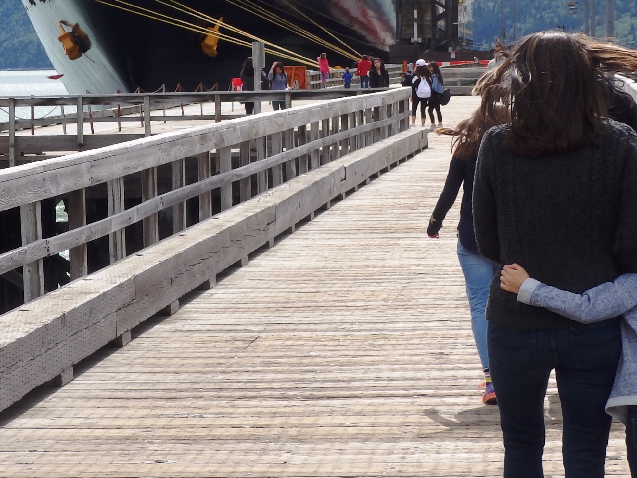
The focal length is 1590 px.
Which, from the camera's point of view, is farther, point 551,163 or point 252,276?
point 252,276

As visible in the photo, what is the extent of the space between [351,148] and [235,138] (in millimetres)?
10674

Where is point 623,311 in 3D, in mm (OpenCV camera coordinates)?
(799, 189, 4225)

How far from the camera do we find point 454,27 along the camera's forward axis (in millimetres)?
64548

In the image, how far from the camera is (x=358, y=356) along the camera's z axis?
29.1ft

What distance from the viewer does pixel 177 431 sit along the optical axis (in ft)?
23.2

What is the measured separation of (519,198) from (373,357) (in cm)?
465

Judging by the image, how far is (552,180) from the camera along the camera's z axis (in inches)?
166

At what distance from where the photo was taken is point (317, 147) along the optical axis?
19286mm

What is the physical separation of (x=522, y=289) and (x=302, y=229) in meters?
11.5

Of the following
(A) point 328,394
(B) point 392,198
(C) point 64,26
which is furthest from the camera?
(C) point 64,26

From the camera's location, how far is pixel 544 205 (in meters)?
4.26

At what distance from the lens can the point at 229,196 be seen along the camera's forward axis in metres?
13.5

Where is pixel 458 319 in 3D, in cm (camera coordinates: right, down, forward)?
(88, 51, 1009)

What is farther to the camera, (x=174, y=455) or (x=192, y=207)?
(x=192, y=207)

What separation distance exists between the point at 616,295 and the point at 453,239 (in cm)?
1021

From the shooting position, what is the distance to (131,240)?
21772 mm

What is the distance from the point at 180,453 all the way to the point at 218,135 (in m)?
5.79

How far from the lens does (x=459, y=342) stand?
30.5 ft

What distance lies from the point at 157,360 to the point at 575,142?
4855 millimetres

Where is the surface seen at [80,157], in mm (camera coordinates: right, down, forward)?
(-1310, -450, 8741)

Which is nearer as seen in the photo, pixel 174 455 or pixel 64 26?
pixel 174 455

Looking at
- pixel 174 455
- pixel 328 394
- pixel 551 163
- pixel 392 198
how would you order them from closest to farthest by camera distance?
pixel 551 163 < pixel 174 455 < pixel 328 394 < pixel 392 198
